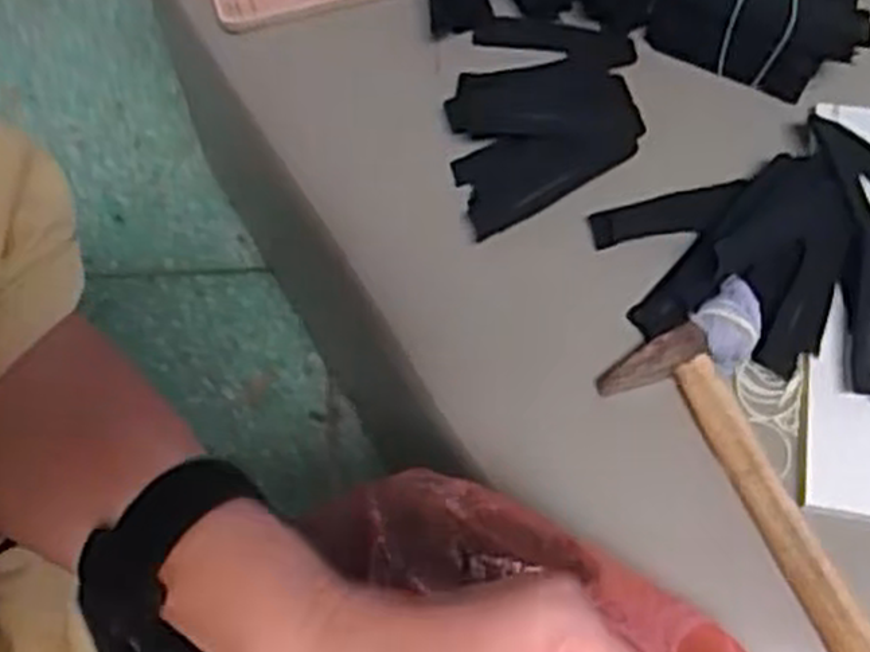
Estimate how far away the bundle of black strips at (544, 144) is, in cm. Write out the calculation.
Edges: (490, 19), (490, 239)
Physical span ≈ 14.3 cm
Apparent span = 239 − 19 = 220 px
Focal length ≈ 1040 px
Depth = focal length × physical span / apparent span = 1040 × 14.3 / 220 = 67.6 cm
